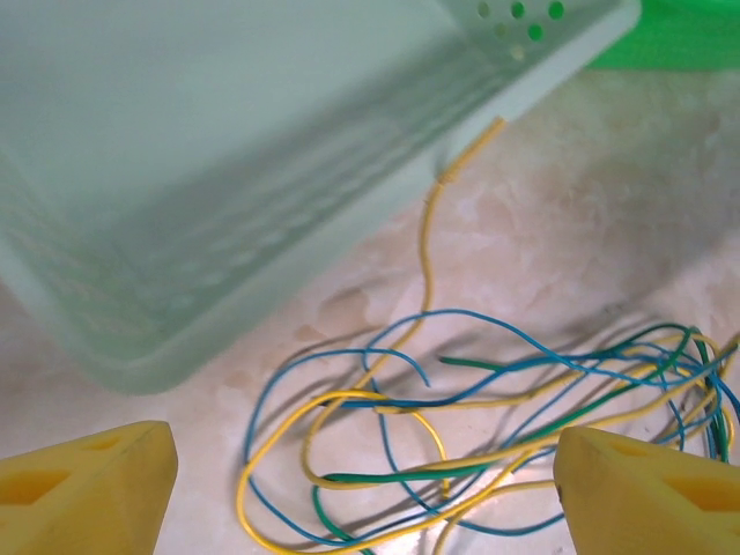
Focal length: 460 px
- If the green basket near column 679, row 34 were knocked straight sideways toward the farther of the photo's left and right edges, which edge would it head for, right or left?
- Left.
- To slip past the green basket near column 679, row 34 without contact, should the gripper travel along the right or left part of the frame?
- Left.
